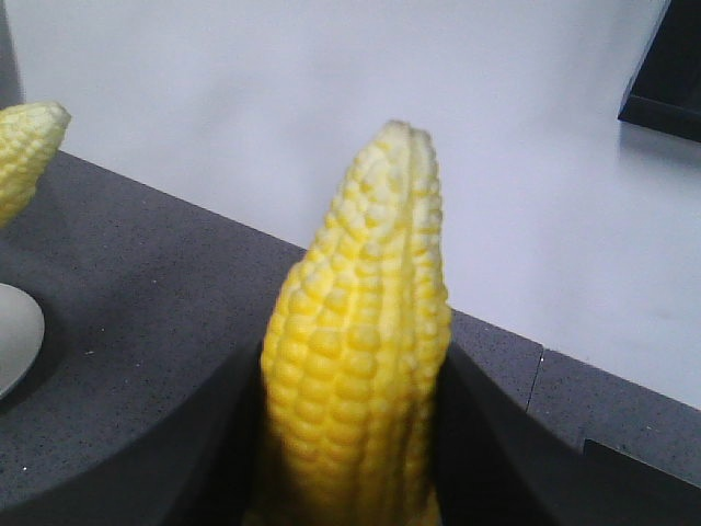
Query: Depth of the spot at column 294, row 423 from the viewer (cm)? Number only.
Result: 8.4
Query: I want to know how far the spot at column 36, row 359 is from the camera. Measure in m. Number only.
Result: 0.572
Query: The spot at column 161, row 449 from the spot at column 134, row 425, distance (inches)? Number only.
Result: 20.1
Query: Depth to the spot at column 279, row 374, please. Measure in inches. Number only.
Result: 3.8
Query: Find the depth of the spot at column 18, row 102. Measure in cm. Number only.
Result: 85.6
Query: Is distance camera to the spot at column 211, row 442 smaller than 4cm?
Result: No.
